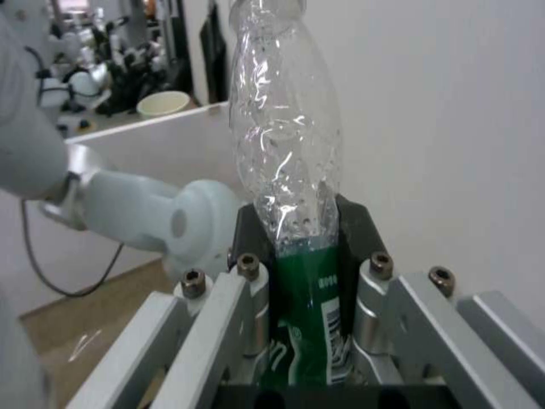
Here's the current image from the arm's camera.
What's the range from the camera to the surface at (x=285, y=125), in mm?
Roughly 112 mm

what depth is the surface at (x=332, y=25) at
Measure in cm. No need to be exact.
Roughly 60 cm

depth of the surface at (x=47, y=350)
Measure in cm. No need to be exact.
Roughly 81 cm

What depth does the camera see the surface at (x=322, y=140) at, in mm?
Roughly 114 mm

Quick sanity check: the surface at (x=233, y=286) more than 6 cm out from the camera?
Yes

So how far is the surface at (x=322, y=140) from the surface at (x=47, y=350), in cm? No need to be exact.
Roughly 104 cm

